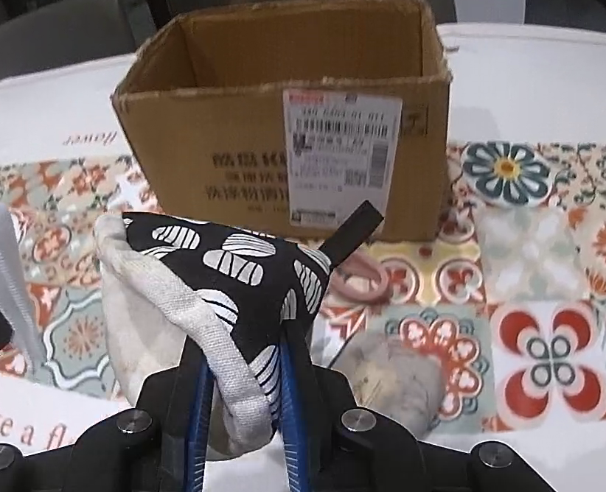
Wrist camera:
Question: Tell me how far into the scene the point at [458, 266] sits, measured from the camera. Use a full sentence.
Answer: Looking through the camera, the point at [458, 266] is about 34.0 centimetres away.

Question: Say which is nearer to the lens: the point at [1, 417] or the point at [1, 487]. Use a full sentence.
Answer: Between the point at [1, 417] and the point at [1, 487], the one more in the foreground is the point at [1, 487].

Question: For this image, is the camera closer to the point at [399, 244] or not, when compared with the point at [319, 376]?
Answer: no

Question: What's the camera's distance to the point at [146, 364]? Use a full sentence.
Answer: Seen from the camera, the point at [146, 364] lies at a depth of 12.3 centimetres.

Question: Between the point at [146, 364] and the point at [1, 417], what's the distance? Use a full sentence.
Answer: The distance from the point at [146, 364] to the point at [1, 417] is 28.0 centimetres.

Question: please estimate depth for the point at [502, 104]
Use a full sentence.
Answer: In camera coordinates, the point at [502, 104] has a depth of 46.5 centimetres.

